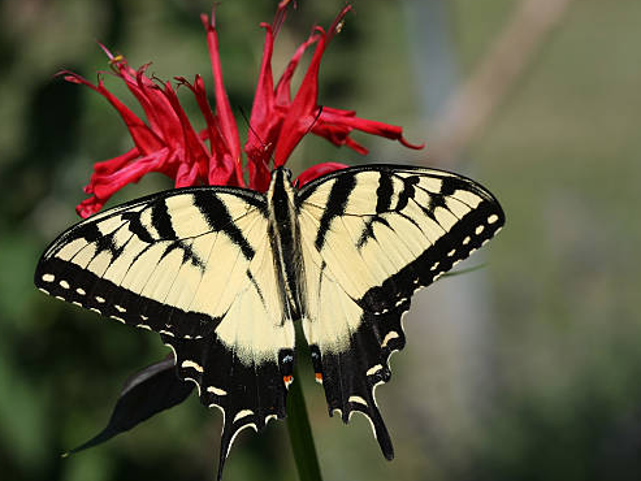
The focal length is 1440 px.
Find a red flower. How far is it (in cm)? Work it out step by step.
Position in the image: (221, 130)
Edges: (94, 167), (401, 128)
Span in pixels = sqrt((401 - 94)^2 + (167 - 128)^2) = 309 px
True span ≈ 6.5 cm
Depth = focal length * true span / span in pixels = 1440 * 6.5 / 309 = 30.3 cm
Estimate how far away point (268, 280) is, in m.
0.302
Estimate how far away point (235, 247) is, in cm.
30.6
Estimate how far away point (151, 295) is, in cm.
29.3
